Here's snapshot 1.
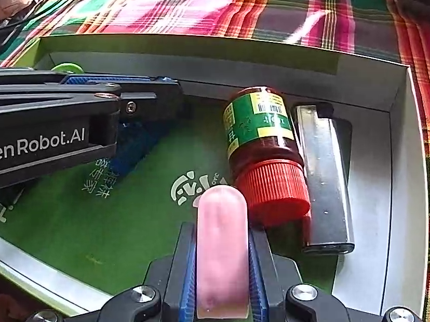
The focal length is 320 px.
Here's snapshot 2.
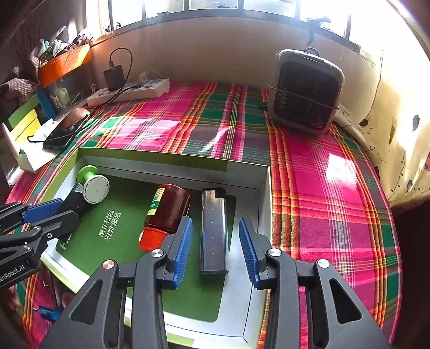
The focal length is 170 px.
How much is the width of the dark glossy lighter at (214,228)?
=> 20 mm
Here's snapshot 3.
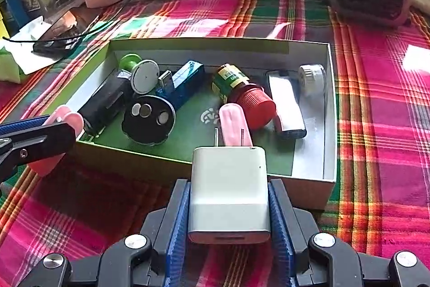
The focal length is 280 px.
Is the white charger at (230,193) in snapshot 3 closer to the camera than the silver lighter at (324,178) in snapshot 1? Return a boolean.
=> true
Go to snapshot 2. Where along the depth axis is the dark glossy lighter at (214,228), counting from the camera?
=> 132 mm
